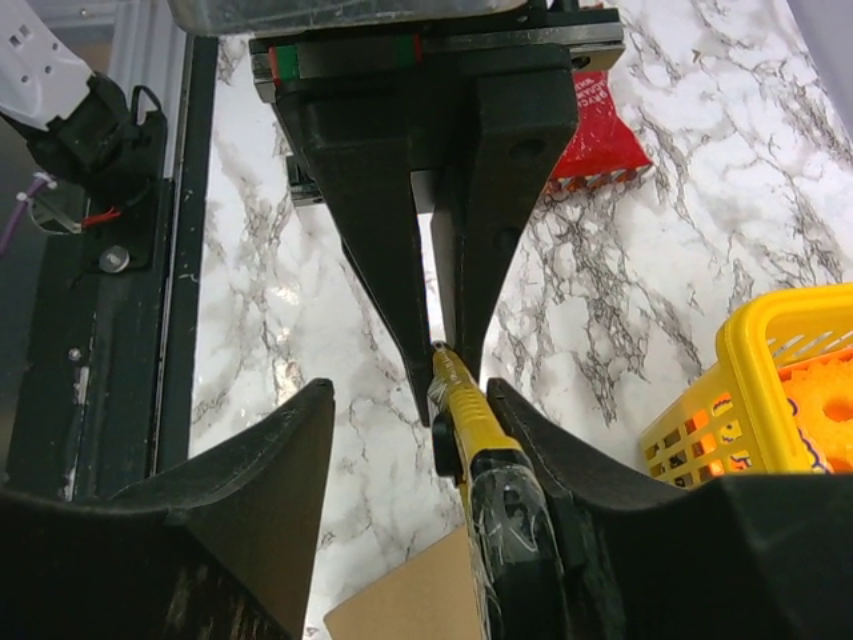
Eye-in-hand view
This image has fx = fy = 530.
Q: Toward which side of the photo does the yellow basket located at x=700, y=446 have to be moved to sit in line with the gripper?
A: left
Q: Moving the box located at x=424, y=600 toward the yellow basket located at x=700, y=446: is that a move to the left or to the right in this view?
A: right
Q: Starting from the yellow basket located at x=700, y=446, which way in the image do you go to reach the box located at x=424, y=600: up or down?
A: down
